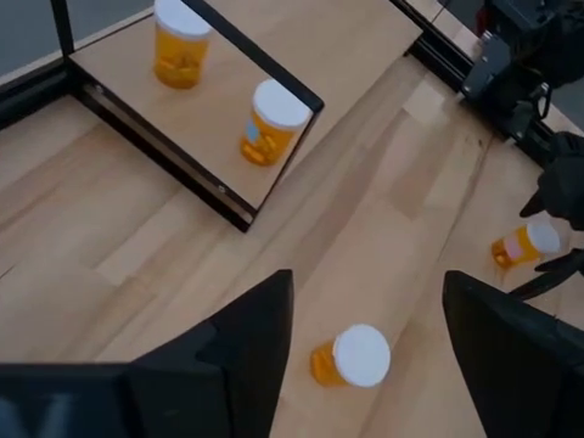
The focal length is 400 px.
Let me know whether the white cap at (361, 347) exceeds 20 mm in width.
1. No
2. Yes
2. Yes
